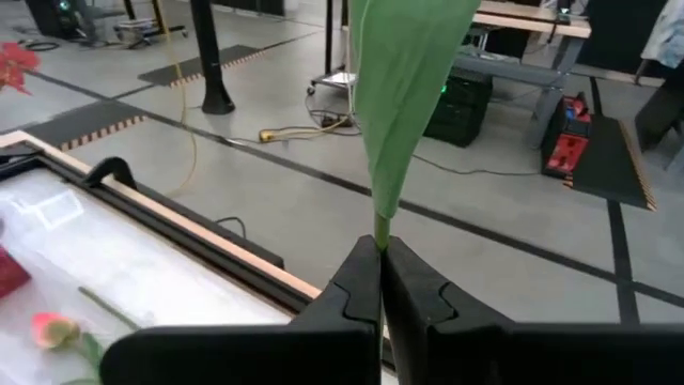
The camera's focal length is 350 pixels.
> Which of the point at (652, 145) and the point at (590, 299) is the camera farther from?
the point at (652, 145)
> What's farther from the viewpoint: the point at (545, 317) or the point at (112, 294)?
the point at (545, 317)
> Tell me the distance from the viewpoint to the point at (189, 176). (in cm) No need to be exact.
208 cm
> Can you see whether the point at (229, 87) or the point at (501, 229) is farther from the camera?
the point at (229, 87)
